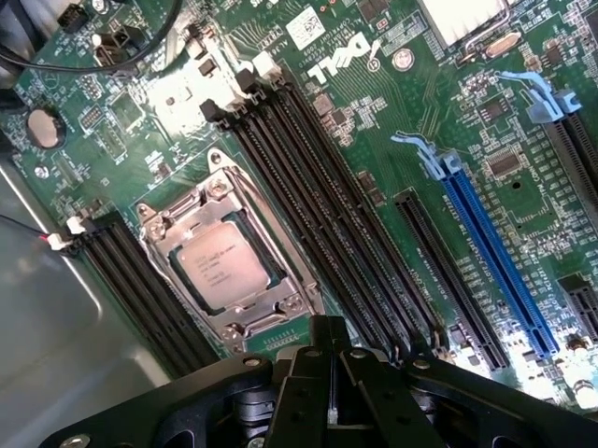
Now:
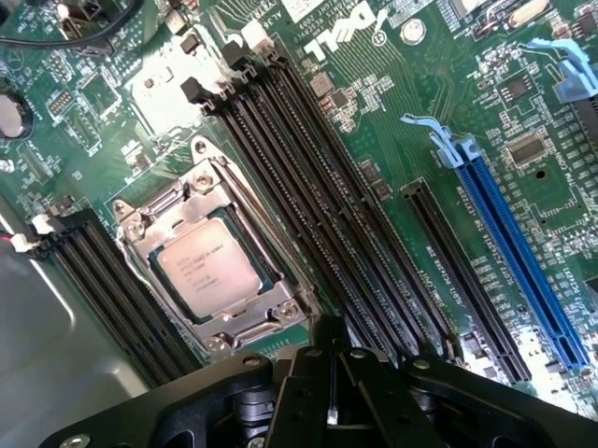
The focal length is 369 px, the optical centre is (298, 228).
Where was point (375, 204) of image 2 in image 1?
[370, 210]
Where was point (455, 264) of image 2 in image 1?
[440, 264]
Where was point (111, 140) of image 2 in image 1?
[136, 150]
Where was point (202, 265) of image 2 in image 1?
[216, 263]
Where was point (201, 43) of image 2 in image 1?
[216, 66]
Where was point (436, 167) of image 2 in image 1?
[424, 178]
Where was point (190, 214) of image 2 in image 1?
[206, 217]
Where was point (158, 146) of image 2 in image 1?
[177, 156]
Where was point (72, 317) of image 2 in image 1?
[99, 309]
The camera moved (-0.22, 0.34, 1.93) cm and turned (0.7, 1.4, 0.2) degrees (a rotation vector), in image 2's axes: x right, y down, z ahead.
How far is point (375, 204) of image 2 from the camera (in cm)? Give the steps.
In image 1: (370, 210)
Lens distortion: small
Without the rotation = (370, 210) rotated by (-0.7, -1.4, -0.2) degrees = (361, 214)
Disparity in x = 361 - 375 = -14 px
Pixels from centre = 361 - 298 = 63 px
Depth = (focal length * move right - pixels from centre * move ahead) / disparity = (369 * (-0.22) - 63 * 1.93) / (-14) = (-81.18 - 121.59) / (-14) = -202.77 / (-14) = 14.5 cm
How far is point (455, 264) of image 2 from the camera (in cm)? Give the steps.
In image 1: (440, 264)
Lens distortion: small
Without the rotation = (440, 264) rotated by (-0.7, -1.4, -0.2) degrees = (430, 268)
Disparity in x = 430 - 455 = -25 px
Pixels from centre = 430 - 298 = 132 px
Depth = (focal length * move right - pixels from centre * move ahead) / disparity = (369 * (-0.22) - 132 * 1.93) / (-25) = (-81.18 - 254.76) / (-25) = -335.94 / (-25) = 13.4 cm
